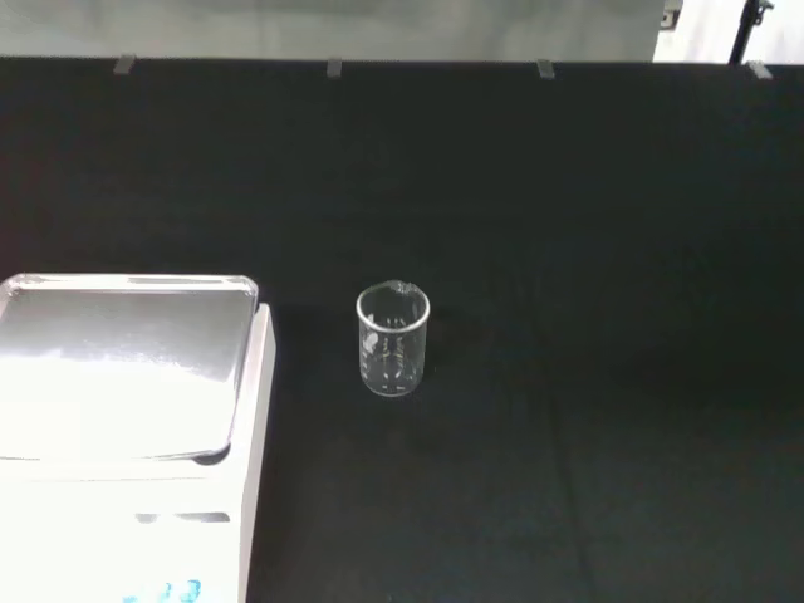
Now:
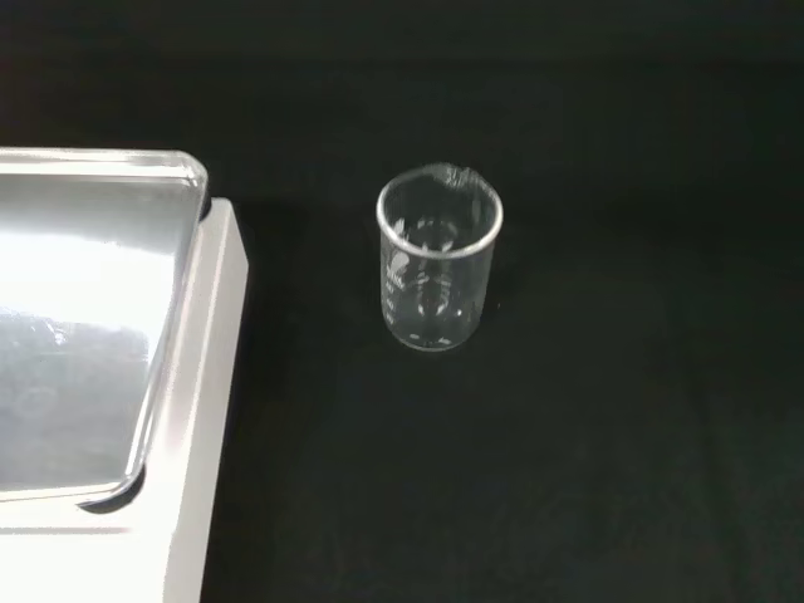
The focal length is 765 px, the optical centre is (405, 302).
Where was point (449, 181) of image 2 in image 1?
[399, 290]
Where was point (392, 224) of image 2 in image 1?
[366, 315]
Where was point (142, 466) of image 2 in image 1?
[230, 441]
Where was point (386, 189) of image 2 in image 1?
[362, 294]
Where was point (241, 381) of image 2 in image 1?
[273, 414]
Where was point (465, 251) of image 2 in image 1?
[408, 328]
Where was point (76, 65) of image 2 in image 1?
[158, 224]
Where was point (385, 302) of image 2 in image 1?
[362, 365]
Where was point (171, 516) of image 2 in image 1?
[243, 470]
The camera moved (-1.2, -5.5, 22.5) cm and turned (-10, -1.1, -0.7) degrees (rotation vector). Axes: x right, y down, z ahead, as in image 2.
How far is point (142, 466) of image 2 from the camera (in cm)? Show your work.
Same point in image 1: (230, 441)
Lens distortion: small
With the camera's turn undone = (230, 441) rotated by (10, 1.1, 0.7) degrees = (247, 304)
Parallax in y = 304 − 466 = -162 px
Pixels from centre = 304 − 302 = 2 px
Depth = (focal length × move down − pixels from centre × move ahead) ÷ parallax = (765 × (-5.5) − 2 × 22.5) ÷ (-162) = (-4207.5 − 45) ÷ (-162) = -4252.5 ÷ (-162) = 26.2 cm
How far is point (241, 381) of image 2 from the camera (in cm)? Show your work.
Same point in image 1: (273, 414)
Lens distortion: small
With the camera's turn undone = (273, 414) rotated by (10, 1.1, 0.7) degrees = (289, 278)
Parallax in y = 278 − 381 = -103 px
Pixels from centre = 278 − 302 = -24 px
Depth = (focal length × move down − pixels from centre × move ahead) ÷ parallax = (765 × (-5.5) − (-24) × 22.5) ÷ (-103) = (-4207.5 − (-540)) ÷ (-103) = -3667.5 ÷ (-103) = 35.6 cm
